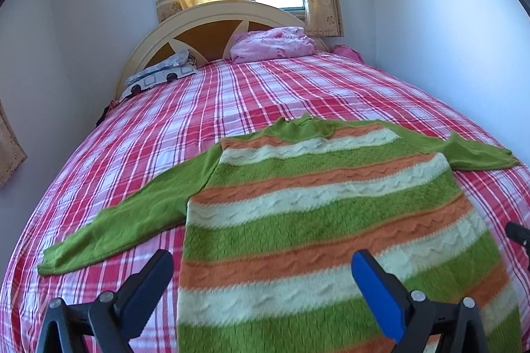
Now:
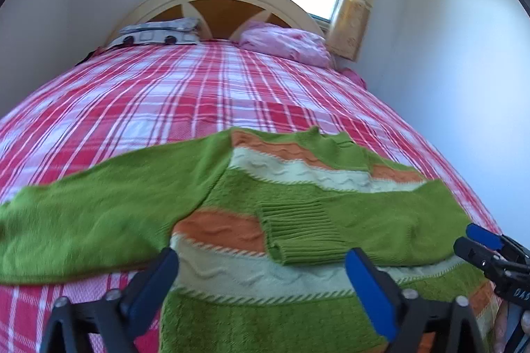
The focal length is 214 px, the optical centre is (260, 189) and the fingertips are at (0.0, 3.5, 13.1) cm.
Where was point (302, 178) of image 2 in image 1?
[266, 156]
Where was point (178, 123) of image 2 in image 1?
[189, 147]
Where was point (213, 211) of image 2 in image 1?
[210, 188]
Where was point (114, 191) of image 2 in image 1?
[158, 194]
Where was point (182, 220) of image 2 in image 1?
[195, 195]
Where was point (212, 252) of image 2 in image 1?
[210, 207]
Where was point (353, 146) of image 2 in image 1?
[309, 122]
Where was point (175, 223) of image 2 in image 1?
[191, 198]
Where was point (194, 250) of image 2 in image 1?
[200, 208]
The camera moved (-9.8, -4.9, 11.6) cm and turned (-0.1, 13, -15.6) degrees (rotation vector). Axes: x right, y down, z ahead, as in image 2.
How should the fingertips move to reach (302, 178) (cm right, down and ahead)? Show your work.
In image 1: (266, 156)
Lens distortion: small
Without the rotation = (266, 156) rotated by (0.1, -13, 15.6) degrees = (226, 151)
Disparity in x = 226 − 302 = -76 px
Pixels from centre = 226 − 260 = -34 px
Depth = (focal length × move right − pixels from centre × move ahead) / disparity = (214 × (-9.8) − (-34) × 11.6) / (-76) = (-2097.2 − (-394.4)) / (-76) = -1702.8 / (-76) = 22.4 cm
Right of the camera = (x − centre x) × depth / focal length = (302 − 260) × 22.4 / 214 = 4.4 cm
Down from the camera = (y − centre y) × depth / focal length = (178 − 189) × 22.4 / 214 = -1.2 cm
Offset = (right, down, depth) − fingertips = (4.4, -1.2, 22.4) − (0.0, 3.5, 13.1) = (4.4, -4.7, 9.3) cm
Between the fingers? no
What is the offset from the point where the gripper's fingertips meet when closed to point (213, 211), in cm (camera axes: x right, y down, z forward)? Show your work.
In image 1: (210, 188)
Lens distortion: small
Without the rotation = (210, 188) rotated by (0.1, -13, 15.6) degrees = (158, 166)
Disparity in x = 158 − 213 = -55 px
Pixels from centre = 158 − 260 = -102 px
Depth = (focal length × move right − pixels from centre × move ahead) / disparity = (214 × (-9.8) − (-102) × 11.6) / (-55) = (-2097.2 − (-1183.2)) / (-55) = -914 / (-55) = 16.6 cm
Right of the camera ≈ -3.8 cm
Down from the camera ≈ 1.8 cm
Offset = (right, down, depth) − fingertips = (-3.8, 1.8, 16.6) − (0.0, 3.5, 13.1) = (-3.8, -1.7, 3.5) cm
Between the fingers? no
